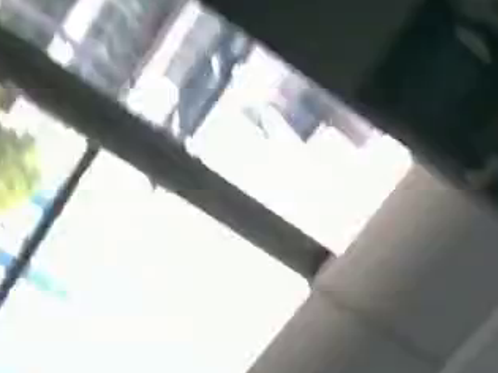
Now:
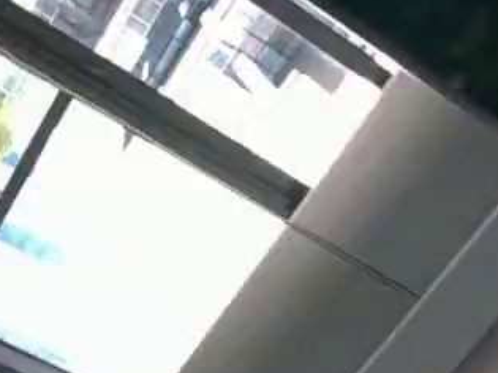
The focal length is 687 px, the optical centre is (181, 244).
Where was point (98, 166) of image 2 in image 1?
[125, 216]
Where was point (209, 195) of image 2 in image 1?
[234, 250]
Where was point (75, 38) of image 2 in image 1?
[106, 90]
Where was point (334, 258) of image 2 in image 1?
[359, 323]
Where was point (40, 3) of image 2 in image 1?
[74, 54]
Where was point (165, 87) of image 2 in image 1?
[193, 139]
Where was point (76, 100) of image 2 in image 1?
[104, 150]
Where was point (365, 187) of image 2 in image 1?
[394, 251]
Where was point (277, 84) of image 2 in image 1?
[304, 138]
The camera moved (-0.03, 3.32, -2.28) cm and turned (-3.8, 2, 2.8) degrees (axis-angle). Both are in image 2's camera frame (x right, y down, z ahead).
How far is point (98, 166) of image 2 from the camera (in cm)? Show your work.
Same point in image 1: (125, 216)
Lens distortion: small
Corrected for the turn = (125, 216) rotated by (3.8, -2, -2.8) degrees = (98, 173)
Parallax in y = 173 - 166 = 7 px, too small to triangulate
Depth: about 250.6 cm
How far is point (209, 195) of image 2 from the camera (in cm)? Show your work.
Same point in image 1: (234, 250)
Lens distortion: small
Corrected for the turn = (234, 250) rotated by (3.8, -2, -2.8) degrees = (209, 202)
Parallax in y = 202 - 195 = 7 px, too small to triangulate
Depth: about 256.5 cm
